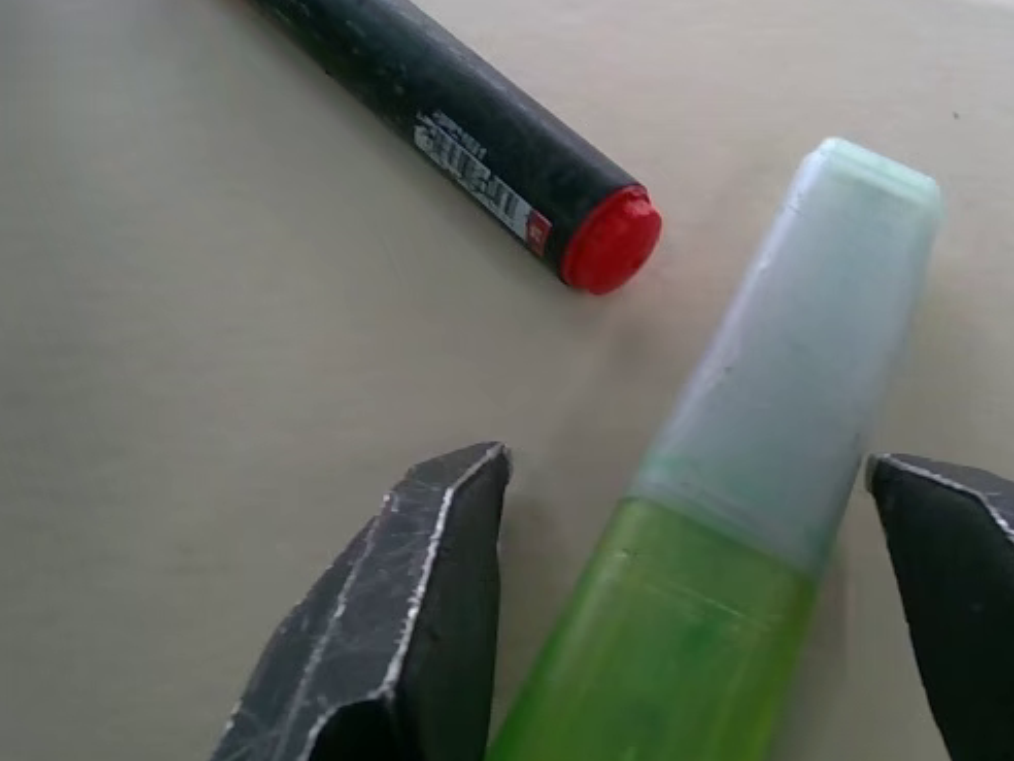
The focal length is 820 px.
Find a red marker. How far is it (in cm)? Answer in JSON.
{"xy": [411, 83], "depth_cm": 12.2}
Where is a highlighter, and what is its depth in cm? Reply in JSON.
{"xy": [730, 568], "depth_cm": 9.2}
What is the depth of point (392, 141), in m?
0.14
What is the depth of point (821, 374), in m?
0.11
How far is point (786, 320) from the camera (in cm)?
11.0
